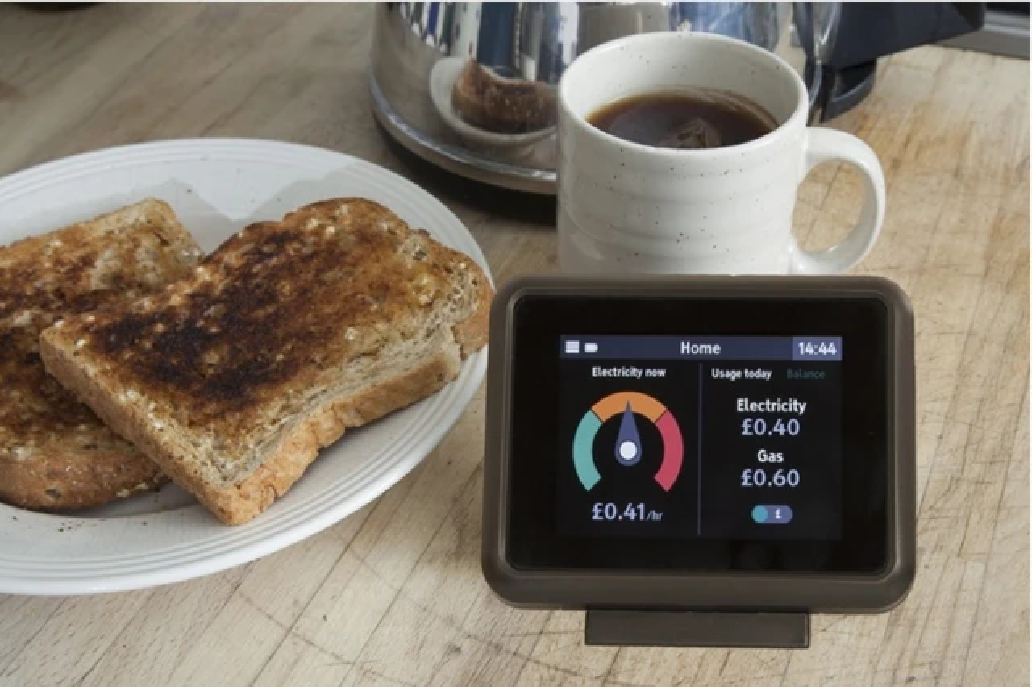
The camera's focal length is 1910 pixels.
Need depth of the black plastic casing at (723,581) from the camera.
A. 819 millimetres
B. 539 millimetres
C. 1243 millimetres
B
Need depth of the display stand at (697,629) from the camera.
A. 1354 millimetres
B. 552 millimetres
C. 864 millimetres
B
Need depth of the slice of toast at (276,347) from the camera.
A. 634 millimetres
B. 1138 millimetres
A
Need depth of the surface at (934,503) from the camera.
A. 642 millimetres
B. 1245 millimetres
A
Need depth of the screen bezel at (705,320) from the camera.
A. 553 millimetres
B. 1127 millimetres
A
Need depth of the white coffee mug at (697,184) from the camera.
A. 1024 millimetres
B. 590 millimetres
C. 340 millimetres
B
